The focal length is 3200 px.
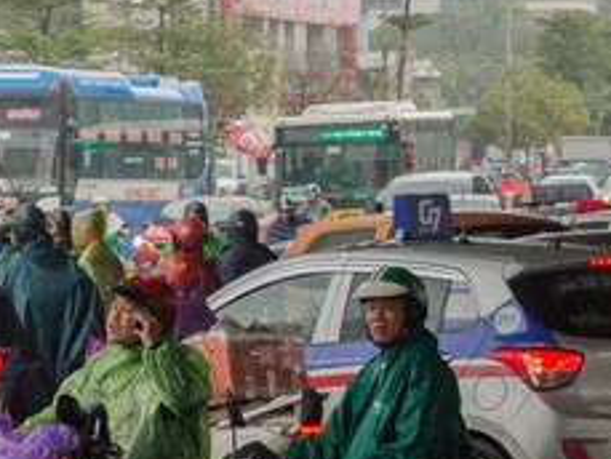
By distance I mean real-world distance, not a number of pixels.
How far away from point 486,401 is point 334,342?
938 mm

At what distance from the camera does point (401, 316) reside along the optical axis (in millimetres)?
9651

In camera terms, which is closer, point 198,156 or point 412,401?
point 412,401

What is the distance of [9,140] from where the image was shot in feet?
167

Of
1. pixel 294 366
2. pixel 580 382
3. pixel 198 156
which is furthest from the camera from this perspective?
pixel 198 156

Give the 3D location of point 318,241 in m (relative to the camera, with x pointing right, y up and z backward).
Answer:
(0.11, -0.10, -25.95)

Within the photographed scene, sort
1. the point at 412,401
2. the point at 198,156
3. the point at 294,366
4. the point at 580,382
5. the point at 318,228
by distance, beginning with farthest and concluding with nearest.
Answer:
the point at 198,156
the point at 318,228
the point at 580,382
the point at 294,366
the point at 412,401

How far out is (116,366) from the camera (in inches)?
407

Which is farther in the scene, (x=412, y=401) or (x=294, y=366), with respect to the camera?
(x=294, y=366)

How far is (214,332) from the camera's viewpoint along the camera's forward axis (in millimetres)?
11708

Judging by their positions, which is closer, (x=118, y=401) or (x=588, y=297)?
(x=118, y=401)

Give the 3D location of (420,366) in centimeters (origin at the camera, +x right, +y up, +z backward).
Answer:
(35, -41, -966)

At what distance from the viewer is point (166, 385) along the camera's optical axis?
10.1m

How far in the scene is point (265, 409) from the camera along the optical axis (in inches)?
476

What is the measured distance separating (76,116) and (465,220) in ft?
96.9

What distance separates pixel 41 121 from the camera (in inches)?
2012

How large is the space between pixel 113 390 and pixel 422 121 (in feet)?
180

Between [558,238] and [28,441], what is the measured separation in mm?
7944

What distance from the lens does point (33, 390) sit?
58.1ft

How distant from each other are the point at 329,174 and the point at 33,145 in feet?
41.5

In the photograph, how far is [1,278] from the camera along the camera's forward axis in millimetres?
19248

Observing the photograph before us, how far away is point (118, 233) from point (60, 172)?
16.0 m

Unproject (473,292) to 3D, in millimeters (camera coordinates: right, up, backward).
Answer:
(808, -302, -15430)
